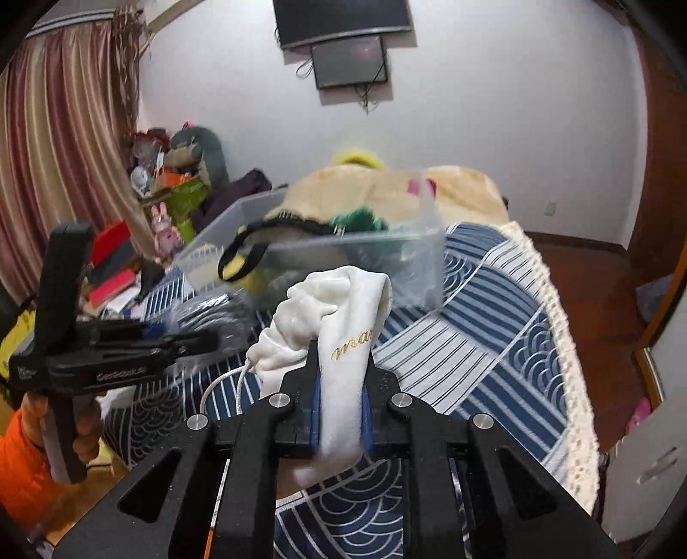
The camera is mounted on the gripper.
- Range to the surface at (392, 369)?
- 17.5 cm.
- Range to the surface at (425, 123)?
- 120.1 cm.
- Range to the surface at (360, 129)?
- 131.6 cm.
